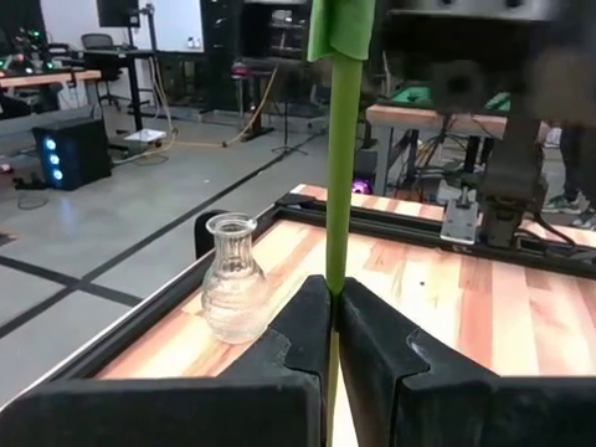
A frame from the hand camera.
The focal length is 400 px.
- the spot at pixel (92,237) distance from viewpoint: 249.9 centimetres
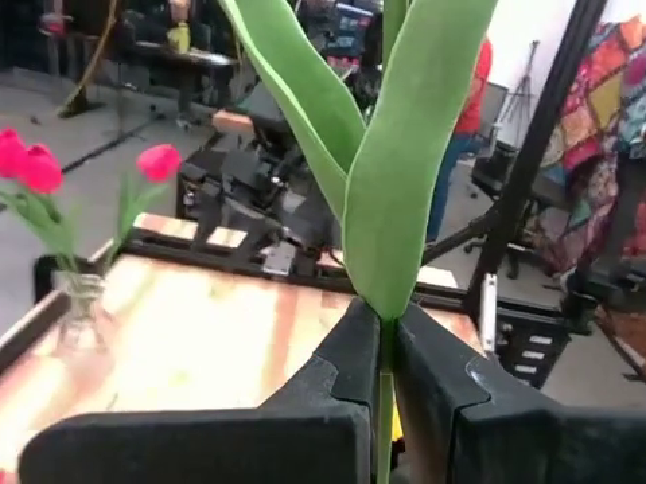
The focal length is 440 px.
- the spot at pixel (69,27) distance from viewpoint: 393.7 centimetres
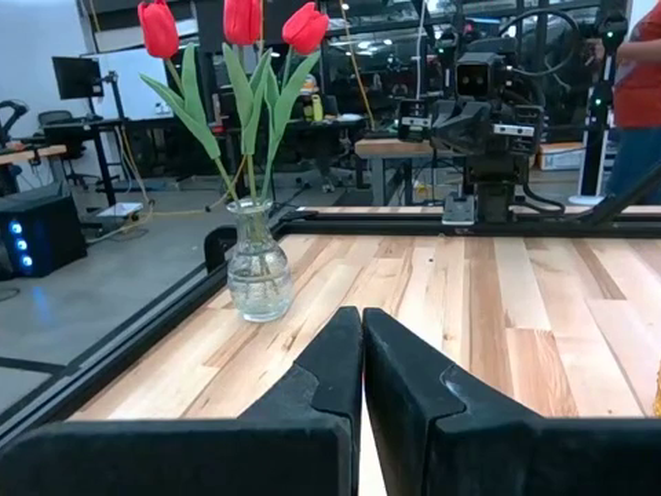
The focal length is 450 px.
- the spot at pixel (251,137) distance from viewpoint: 43.1 centimetres
